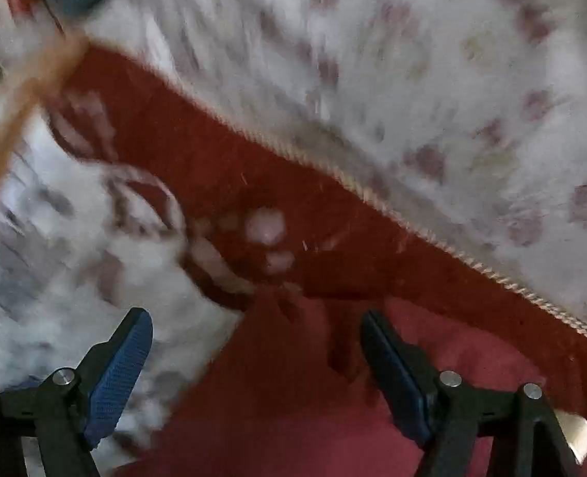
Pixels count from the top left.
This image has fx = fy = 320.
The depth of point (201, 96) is 0.317 m.
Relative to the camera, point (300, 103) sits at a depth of 0.245 m.
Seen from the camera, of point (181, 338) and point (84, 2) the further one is point (84, 2).
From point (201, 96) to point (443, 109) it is 0.256 m.
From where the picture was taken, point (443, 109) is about 0.174 m away.
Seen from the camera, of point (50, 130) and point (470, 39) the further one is point (50, 130).
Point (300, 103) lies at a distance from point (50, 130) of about 0.279 m.
